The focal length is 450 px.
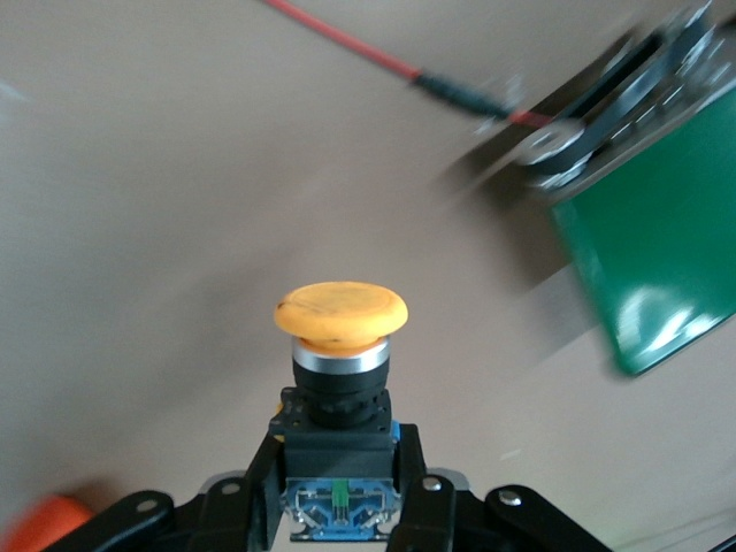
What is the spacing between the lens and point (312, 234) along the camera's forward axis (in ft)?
0.853

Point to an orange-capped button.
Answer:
(339,319)

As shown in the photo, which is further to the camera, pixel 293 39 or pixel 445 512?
pixel 293 39

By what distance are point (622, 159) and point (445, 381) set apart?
0.649ft

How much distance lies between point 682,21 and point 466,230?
0.491 ft

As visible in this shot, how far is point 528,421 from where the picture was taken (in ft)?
1.276

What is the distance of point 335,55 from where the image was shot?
22.0 cm

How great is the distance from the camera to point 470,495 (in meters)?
0.119

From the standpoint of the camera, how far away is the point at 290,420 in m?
0.129

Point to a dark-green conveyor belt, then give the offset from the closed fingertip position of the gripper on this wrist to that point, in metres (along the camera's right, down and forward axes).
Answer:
(667, 253), offset (0.174, -0.077, 0.081)

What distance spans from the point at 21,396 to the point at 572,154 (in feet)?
1.079

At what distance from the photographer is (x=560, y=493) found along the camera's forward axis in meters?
0.457

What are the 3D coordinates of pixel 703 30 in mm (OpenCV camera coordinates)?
(165, -125, 221)

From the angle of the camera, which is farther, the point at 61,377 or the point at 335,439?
the point at 61,377

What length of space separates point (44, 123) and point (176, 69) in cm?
6.5

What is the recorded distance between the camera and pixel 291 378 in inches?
11.97

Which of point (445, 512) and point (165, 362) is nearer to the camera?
point (445, 512)

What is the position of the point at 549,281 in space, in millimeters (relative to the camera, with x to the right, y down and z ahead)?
(128, 0, 322)

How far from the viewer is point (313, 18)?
0.692ft
